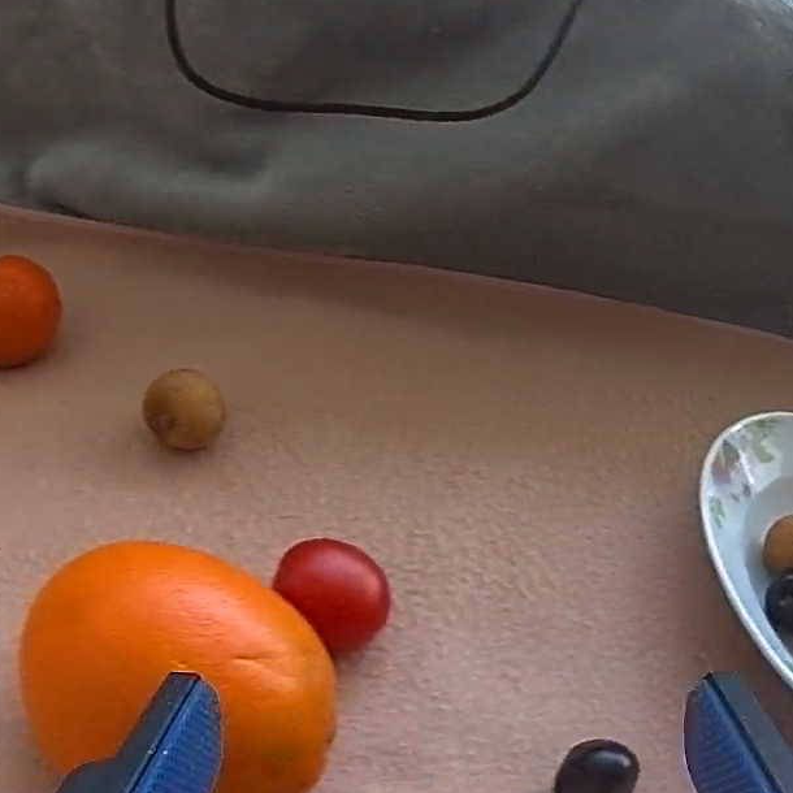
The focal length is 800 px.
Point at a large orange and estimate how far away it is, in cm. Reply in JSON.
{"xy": [154, 611], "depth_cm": 15.0}
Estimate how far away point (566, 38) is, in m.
0.278
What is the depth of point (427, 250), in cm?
34.2
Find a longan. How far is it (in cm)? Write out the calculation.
Pixel: (185, 407)
Edges: (184, 368), (184, 453)
Size in the image = 453 - 368 = 85 px
Actual size ≈ 2.7 cm
Distance = focal length × actual size / size in the image = 800 × 2.7 / 85 = 25.4 cm
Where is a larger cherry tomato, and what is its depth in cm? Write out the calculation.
Pixel: (330, 593)
Edges: (296, 543), (376, 635)
Size in the image = √((376 - 296)² + (635 - 543)²) = 122 px
Actual size ≈ 3.3 cm
Distance = focal length × actual size / size in the image = 800 × 3.3 / 122 = 21.6 cm
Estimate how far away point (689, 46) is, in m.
0.291
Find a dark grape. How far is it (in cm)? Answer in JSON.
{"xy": [594, 781], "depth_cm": 19.0}
